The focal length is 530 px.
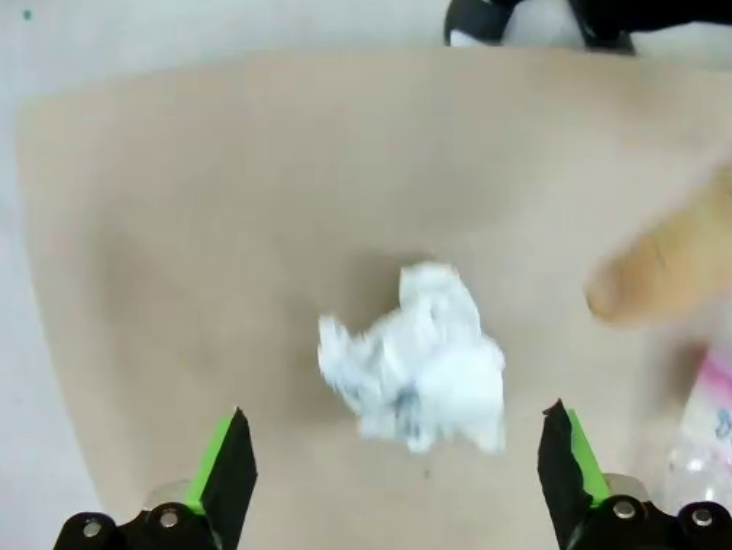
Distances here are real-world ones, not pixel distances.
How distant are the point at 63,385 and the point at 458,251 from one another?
145 mm

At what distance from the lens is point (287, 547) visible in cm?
18.9

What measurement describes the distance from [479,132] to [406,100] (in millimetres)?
24

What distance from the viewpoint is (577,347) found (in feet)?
0.581

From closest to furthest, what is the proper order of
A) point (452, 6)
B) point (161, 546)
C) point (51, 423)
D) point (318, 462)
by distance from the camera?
point (161, 546), point (318, 462), point (452, 6), point (51, 423)

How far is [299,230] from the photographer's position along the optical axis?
0.158m

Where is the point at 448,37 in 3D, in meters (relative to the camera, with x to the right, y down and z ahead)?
(0.153, -0.443, 0.906)

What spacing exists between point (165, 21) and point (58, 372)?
954 mm

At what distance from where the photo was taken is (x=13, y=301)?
1.009 m

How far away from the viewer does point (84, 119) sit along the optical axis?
14.3cm

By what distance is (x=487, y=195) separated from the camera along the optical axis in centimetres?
16.0

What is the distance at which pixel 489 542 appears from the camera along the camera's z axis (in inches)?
7.75

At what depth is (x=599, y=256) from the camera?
0.169 m

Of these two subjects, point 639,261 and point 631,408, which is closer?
point 639,261

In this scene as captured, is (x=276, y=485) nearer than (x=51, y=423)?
Yes

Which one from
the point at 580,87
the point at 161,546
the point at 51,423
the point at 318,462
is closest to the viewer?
the point at 161,546

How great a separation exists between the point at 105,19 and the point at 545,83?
3.417 feet

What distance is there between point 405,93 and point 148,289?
100 millimetres

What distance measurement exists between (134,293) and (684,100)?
201 mm

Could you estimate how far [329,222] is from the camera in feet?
0.520

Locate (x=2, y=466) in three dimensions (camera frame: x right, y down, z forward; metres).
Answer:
(-0.979, 0.508, 1.107)

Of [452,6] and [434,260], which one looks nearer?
[434,260]

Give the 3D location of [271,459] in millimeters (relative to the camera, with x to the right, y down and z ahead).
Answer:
(-34, 65, 177)
